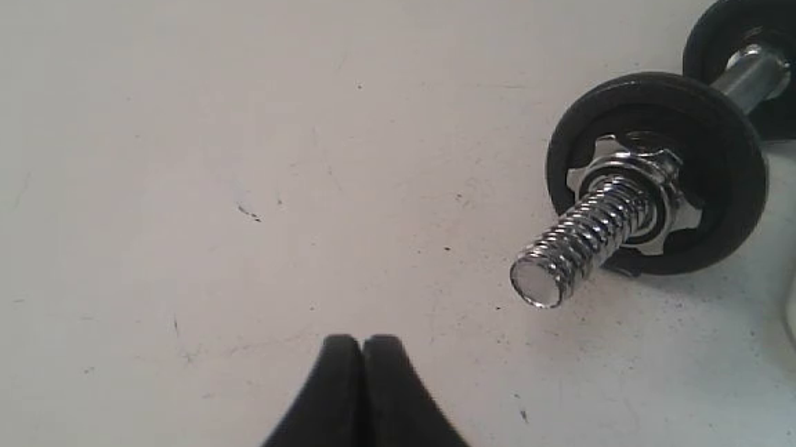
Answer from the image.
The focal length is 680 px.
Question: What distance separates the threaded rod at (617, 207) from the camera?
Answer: 241 millimetres

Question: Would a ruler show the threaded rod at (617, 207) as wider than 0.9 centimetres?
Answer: yes

